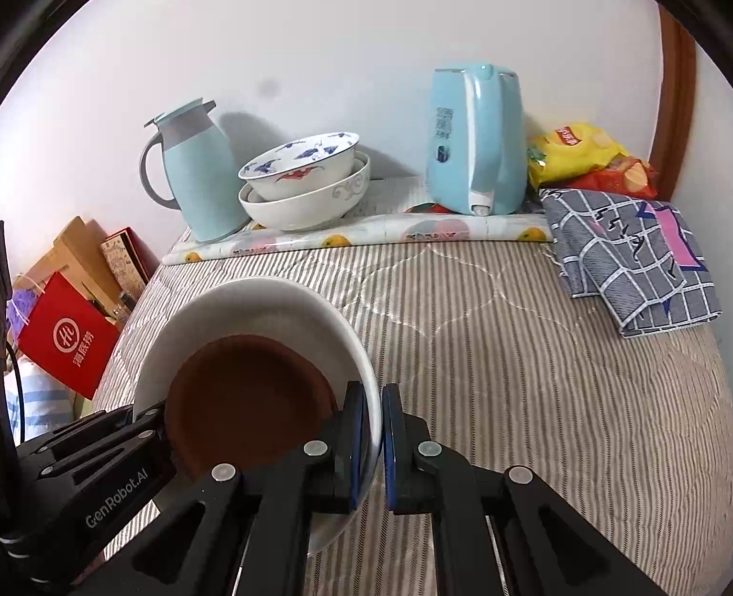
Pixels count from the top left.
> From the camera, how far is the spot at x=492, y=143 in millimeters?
242
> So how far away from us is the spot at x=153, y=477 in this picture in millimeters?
74
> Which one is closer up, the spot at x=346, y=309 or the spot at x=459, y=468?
spot at x=459, y=468
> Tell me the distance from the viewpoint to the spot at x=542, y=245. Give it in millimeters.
326
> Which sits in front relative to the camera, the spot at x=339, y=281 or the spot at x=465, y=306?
spot at x=465, y=306
